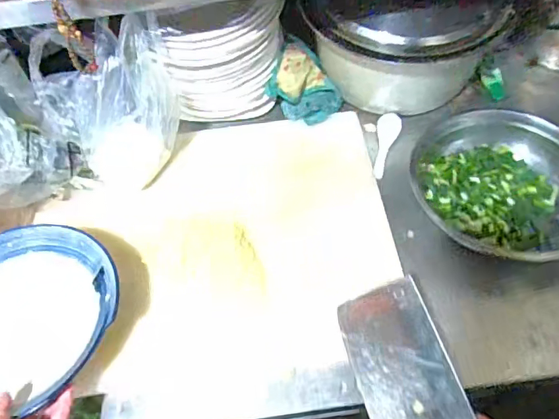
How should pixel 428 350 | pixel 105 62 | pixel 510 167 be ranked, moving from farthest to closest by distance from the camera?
pixel 510 167
pixel 105 62
pixel 428 350

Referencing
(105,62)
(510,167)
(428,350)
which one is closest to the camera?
(428,350)

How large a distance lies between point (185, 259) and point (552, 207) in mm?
520

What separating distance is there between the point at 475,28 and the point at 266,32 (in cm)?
29.9

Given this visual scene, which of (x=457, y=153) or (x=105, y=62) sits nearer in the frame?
(x=105, y=62)

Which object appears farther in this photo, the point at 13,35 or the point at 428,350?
the point at 13,35

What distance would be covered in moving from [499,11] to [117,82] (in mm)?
551

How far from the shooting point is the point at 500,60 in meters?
0.849

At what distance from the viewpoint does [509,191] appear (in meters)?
0.716

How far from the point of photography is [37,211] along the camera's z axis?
718 millimetres

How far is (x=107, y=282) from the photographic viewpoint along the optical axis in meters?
0.575

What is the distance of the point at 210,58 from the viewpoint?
698 millimetres

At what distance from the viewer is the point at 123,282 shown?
64.3 cm

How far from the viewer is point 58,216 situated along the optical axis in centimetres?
72.5

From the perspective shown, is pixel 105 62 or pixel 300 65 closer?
pixel 105 62

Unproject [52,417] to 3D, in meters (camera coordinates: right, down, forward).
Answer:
(-0.240, 0.220, 0.509)

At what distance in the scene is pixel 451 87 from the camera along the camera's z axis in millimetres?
795

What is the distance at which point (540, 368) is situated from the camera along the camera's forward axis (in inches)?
23.57

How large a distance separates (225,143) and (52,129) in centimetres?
26.3

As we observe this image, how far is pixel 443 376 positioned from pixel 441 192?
29.9 centimetres

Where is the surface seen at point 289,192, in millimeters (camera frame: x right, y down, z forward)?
(16, -26, 755)

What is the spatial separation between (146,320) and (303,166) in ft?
1.103

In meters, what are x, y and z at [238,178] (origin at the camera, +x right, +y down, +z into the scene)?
(-0.064, -0.050, 0.765)
